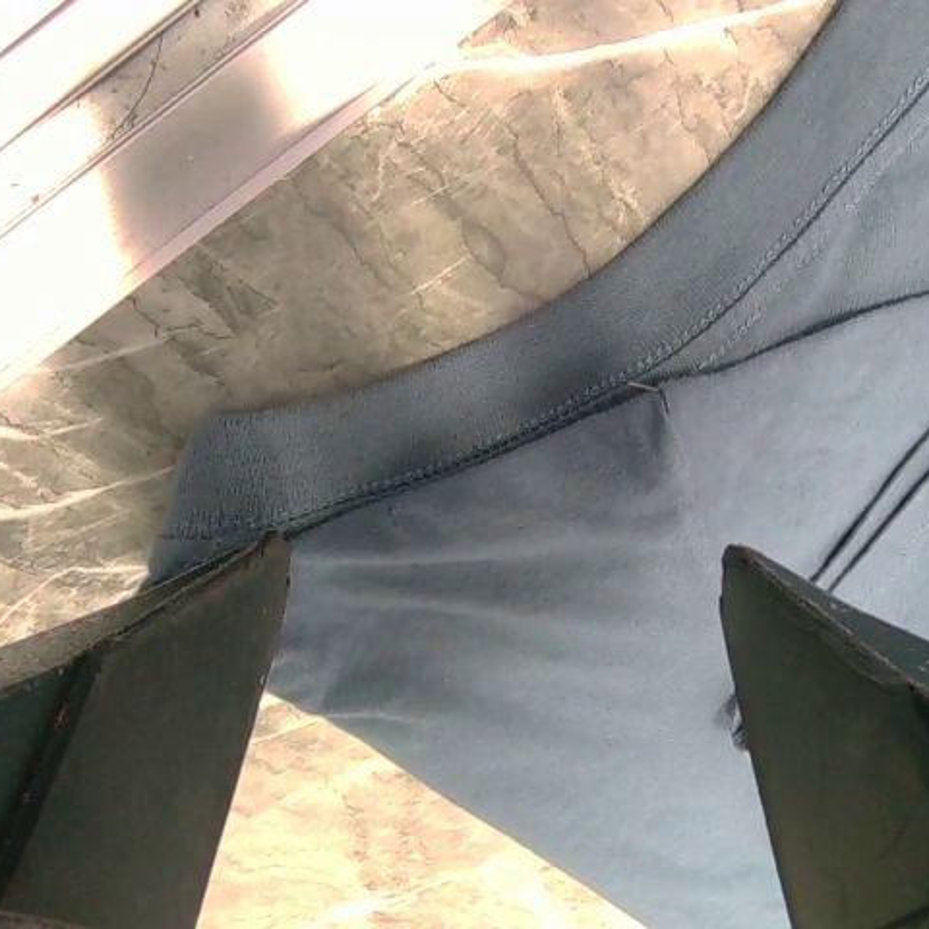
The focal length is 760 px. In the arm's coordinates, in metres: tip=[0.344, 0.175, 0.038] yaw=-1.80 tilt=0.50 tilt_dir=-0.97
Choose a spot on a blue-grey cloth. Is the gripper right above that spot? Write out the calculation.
Blue-grey cloth: at (864, 366)
Going straight down, the gripper lands at: (470, 500)
Error right in the image ≈ 0.102 m
Error up in the image ≈ 0.019 m
Image right, in the arm's axes = (cos(yaw), sin(yaw)) = (cos(-1.80), sin(-1.80)) = (-0.227, -0.974)
Image up, in the arm's axes = (-sin(yaw), cos(yaw)) = (0.974, -0.227)
Move = error right · image right + error up · image up = 0.102 · (-0.227, -0.974) + 0.019 · (0.974, -0.227) = (-0.005, -0.104) m
New position = tip + move = (0.344, 0.175) + (-0.005, -0.104) = (0.339, 0.071) m
Length of the move = √((-0.005)² + (-0.104)²) = 0.104 m
Lined up (within 0.02 m)? 0.104 ≥ 0.02, so no
